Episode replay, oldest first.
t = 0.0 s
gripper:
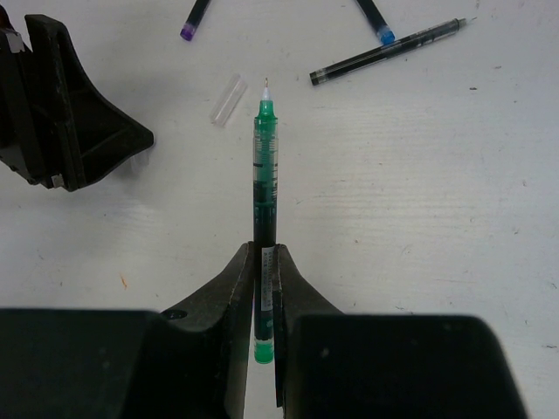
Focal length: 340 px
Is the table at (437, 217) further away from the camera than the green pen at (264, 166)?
Yes
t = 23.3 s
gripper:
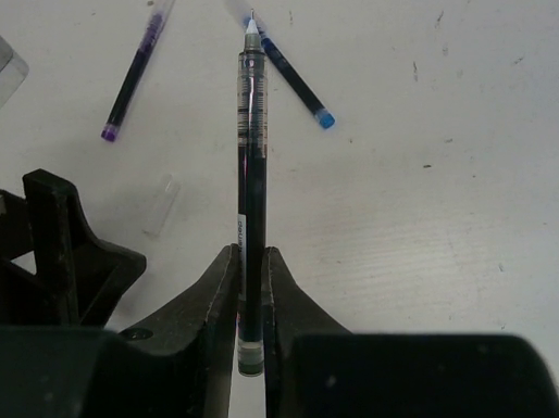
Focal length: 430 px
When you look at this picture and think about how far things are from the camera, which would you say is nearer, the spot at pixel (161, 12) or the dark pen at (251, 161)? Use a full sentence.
In the depth comparison of the spot at pixel (161, 12) and the dark pen at (251, 161), the closer one is the dark pen at (251, 161).
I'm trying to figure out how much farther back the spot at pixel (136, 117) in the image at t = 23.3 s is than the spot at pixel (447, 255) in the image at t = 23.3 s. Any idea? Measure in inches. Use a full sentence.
The extra depth of the spot at pixel (136, 117) in the image at t = 23.3 s over the spot at pixel (447, 255) in the image at t = 23.3 s is 3.0 in.
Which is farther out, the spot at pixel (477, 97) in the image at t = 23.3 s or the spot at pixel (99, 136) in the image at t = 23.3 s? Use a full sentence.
Depth comparison of the spot at pixel (477, 97) in the image at t = 23.3 s and the spot at pixel (99, 136) in the image at t = 23.3 s: the farther is the spot at pixel (99, 136) in the image at t = 23.3 s.
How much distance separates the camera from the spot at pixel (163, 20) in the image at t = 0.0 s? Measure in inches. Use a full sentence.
Relative to the camera, the spot at pixel (163, 20) in the image at t = 0.0 s sits at a depth of 12.1 in.
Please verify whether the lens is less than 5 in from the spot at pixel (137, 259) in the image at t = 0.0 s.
No
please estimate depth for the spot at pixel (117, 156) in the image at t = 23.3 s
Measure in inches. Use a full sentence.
The spot at pixel (117, 156) in the image at t = 23.3 s lies at roughly 12.8 in from the camera.
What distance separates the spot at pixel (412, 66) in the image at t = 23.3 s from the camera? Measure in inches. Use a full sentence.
From where the picture was taken, the spot at pixel (412, 66) in the image at t = 23.3 s is about 11.4 in away.
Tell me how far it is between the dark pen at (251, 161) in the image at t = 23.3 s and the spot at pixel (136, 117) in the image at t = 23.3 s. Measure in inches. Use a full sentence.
The dark pen at (251, 161) in the image at t = 23.3 s and the spot at pixel (136, 117) in the image at t = 23.3 s sit about 8.8 in from each other.
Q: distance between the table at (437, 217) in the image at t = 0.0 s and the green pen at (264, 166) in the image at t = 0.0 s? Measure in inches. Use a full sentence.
The distance of the table at (437, 217) in the image at t = 0.0 s from the green pen at (264, 166) in the image at t = 0.0 s is about 6.1 in.
